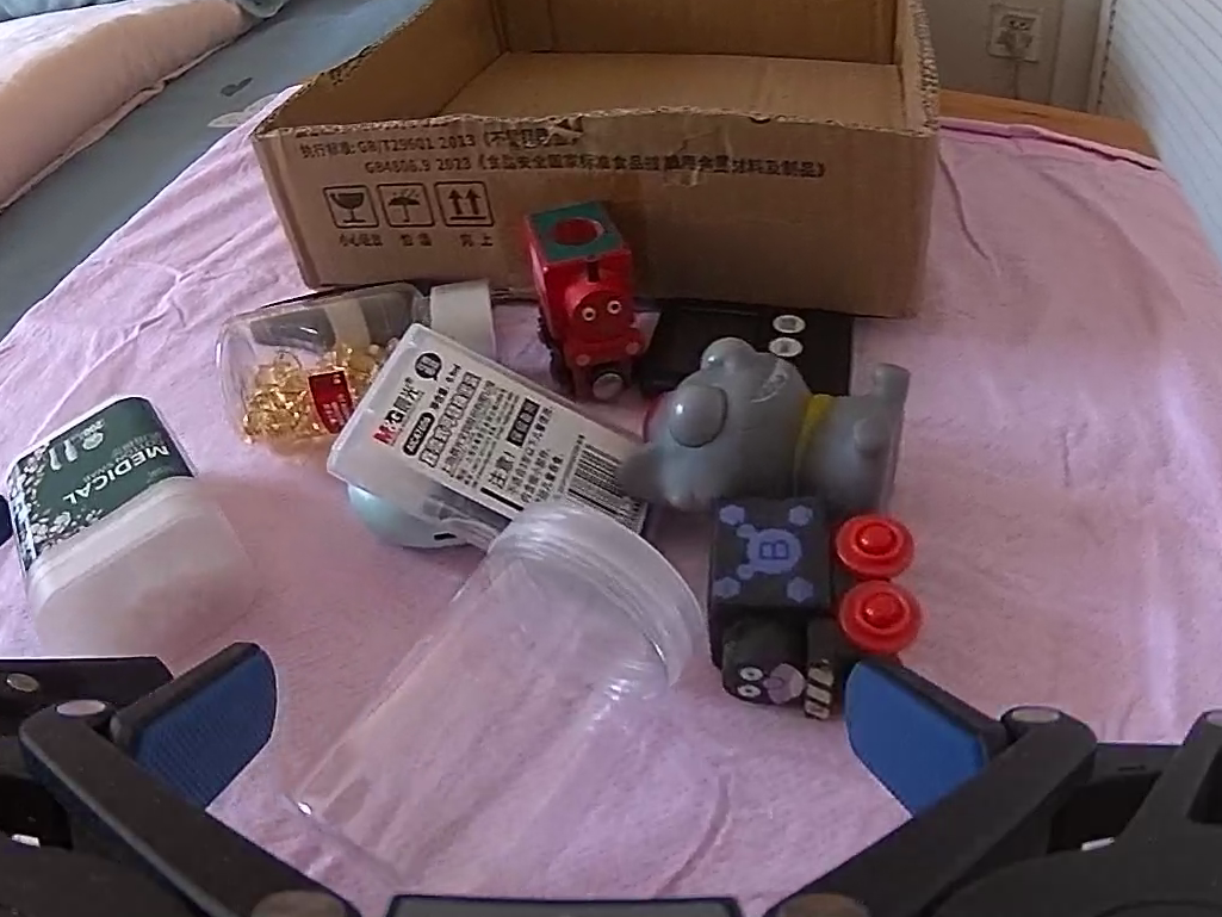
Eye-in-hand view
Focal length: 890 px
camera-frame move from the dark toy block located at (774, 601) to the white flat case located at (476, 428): 72 mm to the left, 41 mm up and 42 mm forward
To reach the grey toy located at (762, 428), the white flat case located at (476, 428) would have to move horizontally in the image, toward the right.
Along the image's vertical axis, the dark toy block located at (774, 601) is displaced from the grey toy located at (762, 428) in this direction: down.
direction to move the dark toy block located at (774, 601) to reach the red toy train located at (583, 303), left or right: left
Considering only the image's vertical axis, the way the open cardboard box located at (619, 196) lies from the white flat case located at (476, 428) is up.
